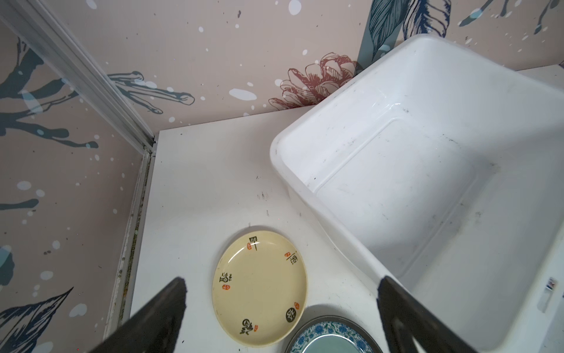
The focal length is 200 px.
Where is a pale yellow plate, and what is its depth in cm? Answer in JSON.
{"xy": [259, 288], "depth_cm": 32.3}
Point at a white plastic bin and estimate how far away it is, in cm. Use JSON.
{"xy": [421, 163], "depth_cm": 41.8}
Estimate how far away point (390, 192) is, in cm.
38.8
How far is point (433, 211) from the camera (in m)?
0.370
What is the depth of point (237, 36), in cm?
38.0
